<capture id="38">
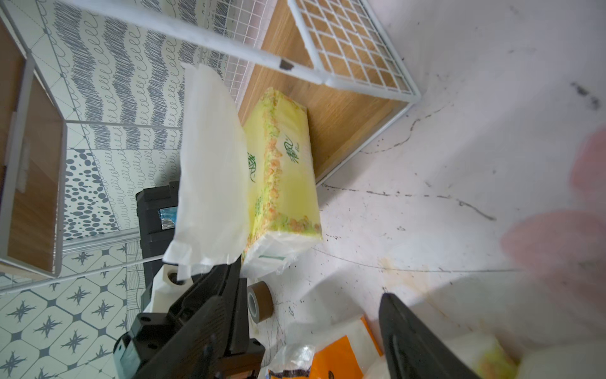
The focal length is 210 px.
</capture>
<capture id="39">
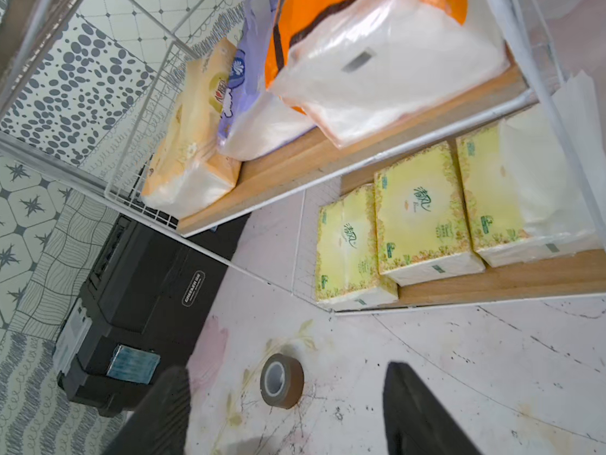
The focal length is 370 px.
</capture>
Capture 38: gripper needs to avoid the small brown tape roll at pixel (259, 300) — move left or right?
right

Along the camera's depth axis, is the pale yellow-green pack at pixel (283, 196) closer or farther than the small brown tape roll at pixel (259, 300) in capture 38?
closer

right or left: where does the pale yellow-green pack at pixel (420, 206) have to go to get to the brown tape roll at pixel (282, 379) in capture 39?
left

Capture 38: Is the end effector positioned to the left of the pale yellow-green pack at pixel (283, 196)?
no

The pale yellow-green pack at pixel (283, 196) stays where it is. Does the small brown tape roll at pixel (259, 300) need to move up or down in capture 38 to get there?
up

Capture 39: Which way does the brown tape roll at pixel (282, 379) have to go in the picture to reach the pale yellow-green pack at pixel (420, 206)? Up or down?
up

